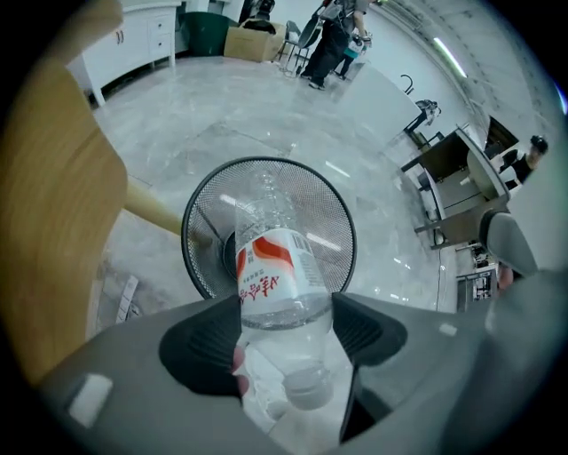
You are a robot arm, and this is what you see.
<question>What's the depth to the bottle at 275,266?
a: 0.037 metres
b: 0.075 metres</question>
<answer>b</answer>
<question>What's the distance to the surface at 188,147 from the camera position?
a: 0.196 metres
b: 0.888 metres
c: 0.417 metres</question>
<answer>c</answer>
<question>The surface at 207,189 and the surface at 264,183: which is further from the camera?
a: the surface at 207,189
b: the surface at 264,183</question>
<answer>a</answer>
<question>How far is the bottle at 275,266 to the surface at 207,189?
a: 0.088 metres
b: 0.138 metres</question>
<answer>b</answer>
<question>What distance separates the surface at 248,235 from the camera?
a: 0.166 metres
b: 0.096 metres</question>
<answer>b</answer>
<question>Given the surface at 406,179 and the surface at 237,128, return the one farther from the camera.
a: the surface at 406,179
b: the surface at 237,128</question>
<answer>a</answer>
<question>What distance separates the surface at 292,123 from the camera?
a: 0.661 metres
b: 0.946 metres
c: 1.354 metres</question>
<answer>a</answer>
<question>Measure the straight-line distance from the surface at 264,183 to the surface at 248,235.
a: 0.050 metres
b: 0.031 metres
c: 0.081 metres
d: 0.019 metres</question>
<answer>a</answer>
